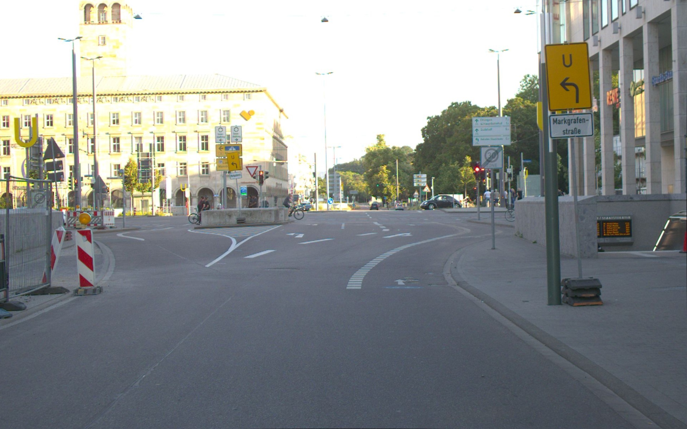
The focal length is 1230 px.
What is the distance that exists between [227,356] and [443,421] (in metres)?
3.93

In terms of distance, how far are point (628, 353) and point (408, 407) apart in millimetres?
3388

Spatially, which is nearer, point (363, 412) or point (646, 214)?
point (363, 412)

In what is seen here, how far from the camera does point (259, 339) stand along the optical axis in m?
13.1

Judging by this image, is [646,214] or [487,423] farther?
[646,214]

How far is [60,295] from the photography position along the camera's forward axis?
21.1 meters

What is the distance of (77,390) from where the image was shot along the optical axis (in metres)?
9.70

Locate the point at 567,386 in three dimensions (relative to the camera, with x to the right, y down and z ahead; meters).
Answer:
(1.80, 1.40, 9.73)

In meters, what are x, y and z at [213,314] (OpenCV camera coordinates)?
(-1.68, 1.37, 16.16)

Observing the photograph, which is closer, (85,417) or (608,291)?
(85,417)

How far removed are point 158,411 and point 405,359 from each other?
345 centimetres

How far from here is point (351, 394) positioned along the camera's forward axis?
9.40 m

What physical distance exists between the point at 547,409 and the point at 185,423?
2.55 m

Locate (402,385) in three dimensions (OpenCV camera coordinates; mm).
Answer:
(487, 1395, 9828)

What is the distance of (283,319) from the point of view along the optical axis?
15546mm

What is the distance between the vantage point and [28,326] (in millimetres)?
15663

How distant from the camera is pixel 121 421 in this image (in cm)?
823

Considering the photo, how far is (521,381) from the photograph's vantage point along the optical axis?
1005 centimetres

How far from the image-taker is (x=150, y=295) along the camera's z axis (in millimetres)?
20593

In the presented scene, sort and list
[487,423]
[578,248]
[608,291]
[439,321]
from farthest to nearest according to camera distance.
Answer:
1. [578,248]
2. [608,291]
3. [439,321]
4. [487,423]

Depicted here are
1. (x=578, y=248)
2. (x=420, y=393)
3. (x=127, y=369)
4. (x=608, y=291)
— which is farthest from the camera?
(x=578, y=248)

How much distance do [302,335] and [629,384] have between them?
186 inches

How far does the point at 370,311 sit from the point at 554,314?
2544 millimetres
